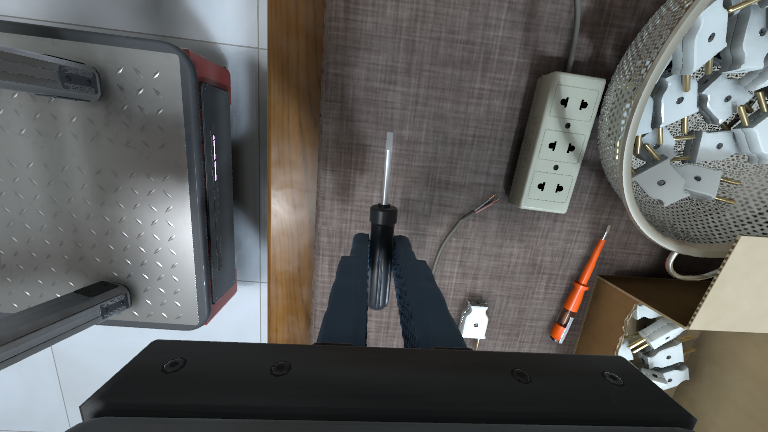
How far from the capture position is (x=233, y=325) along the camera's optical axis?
2.552 feet

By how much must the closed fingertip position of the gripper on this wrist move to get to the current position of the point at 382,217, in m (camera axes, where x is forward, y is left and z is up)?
(-0.025, -0.002, 0.024)

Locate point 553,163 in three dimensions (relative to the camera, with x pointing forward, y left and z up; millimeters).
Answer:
(244, -151, 47)

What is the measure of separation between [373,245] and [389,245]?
0.011 metres

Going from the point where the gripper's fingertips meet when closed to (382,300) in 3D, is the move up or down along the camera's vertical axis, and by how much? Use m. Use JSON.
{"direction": "down", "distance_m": 0.037}

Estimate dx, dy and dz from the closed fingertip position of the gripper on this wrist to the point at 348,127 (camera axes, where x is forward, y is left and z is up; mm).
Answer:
(48, 30, 107)

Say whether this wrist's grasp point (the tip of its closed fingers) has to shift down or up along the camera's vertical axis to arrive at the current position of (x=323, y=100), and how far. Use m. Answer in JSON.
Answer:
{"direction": "up", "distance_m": 0.131}

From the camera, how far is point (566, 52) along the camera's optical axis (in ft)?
0.804

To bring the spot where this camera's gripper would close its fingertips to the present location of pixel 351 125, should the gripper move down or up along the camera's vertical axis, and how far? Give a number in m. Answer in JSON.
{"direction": "up", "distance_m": 0.109}

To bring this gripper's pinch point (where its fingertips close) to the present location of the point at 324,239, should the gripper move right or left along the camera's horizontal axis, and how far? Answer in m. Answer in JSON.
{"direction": "left", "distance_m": 0.058}

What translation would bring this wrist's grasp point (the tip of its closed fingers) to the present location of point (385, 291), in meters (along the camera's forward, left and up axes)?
(-0.007, -0.004, -0.030)

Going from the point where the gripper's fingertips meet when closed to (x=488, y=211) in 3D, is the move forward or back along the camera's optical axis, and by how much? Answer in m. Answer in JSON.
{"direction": "forward", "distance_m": 0.073}

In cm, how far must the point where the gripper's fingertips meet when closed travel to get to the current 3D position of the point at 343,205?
8.4

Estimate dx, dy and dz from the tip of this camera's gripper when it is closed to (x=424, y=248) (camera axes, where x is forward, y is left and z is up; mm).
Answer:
(81, -45, -9)

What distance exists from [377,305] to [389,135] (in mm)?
121

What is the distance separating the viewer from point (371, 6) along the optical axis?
231 mm

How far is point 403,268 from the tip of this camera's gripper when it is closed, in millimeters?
59

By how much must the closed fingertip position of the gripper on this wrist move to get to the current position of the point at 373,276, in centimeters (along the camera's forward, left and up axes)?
(-1.2, 0.5, -1.8)

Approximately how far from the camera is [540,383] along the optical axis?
6.6 centimetres
